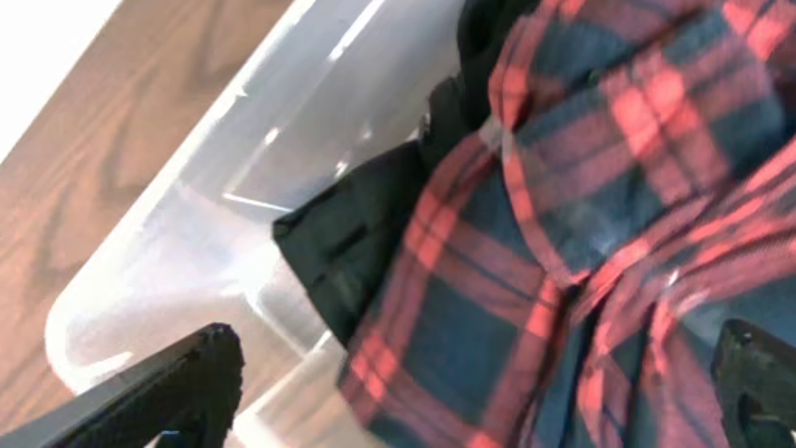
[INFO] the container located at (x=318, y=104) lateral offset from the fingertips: left: 0.078 meters
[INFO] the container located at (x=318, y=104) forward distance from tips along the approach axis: 0.186 meters
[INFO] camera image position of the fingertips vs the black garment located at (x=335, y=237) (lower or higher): lower
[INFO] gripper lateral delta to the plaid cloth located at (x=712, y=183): right: 0.092 meters
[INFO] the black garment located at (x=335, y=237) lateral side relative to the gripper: left
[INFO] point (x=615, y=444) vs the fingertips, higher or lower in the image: lower
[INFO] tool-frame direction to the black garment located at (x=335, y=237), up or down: down
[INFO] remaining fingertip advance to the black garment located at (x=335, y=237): 0.193 meters
